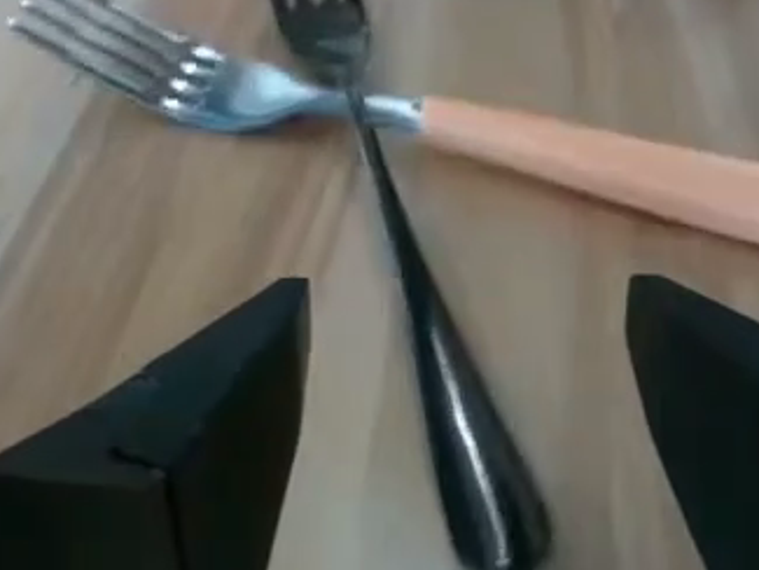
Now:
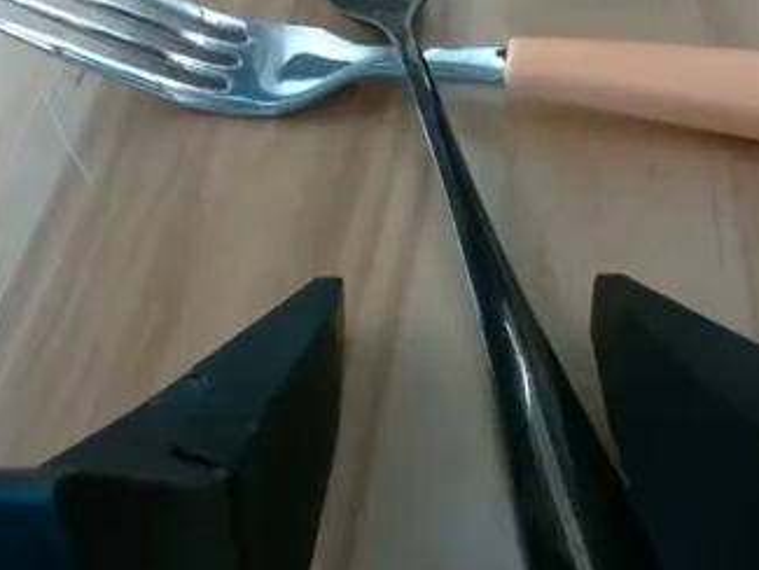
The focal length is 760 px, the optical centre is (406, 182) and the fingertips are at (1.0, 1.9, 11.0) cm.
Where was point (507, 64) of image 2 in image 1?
[422, 116]
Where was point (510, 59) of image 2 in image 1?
[423, 112]
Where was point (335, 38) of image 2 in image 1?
[291, 77]
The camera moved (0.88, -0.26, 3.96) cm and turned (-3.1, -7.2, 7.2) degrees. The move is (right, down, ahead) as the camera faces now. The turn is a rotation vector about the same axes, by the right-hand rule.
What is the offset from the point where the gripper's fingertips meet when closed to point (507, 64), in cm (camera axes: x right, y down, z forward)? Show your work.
In image 1: (422, 116)
Lens distortion: small
Without the rotation = (422, 116) rotated by (3.1, 7.2, -7.2) degrees = (507, 66)
Parallax in y = 66 - 64 = 2 px, too small to triangulate
Depth: about 11.9 cm
Right of the camera = (x - centre x) * depth / focal length = (507 - 406) * 11.9 / 760 = 1.6 cm
Down from the camera = (y - centre y) * depth / focal length = (64 - 182) * 11.9 / 760 = -1.8 cm
From the fingertips = (right, down, depth) - fingertips = (1.6, -1.8, 11.9) - (1.0, 1.9, 11.0) = (0.6, -3.7, 0.9) cm
Between the fingers? no
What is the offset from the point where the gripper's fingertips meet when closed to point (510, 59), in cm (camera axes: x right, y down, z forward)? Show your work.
In image 1: (423, 112)
Lens distortion: small
Without the rotation = (423, 112) rotated by (3.1, 7.2, -7.2) degrees = (508, 62)
Parallax in y = 62 - 59 = 3 px, too small to triangulate
Depth: about 11.9 cm
Right of the camera = (x - centre x) * depth / focal length = (510 - 406) * 11.9 / 760 = 1.6 cm
Down from the camera = (y - centre y) * depth / focal length = (59 - 182) * 11.9 / 760 = -1.9 cm
From the fingertips = (right, down, depth) - fingertips = (1.6, -1.9, 11.9) - (1.0, 1.9, 11.0) = (0.6, -3.8, 0.9) cm
Between the fingers? no
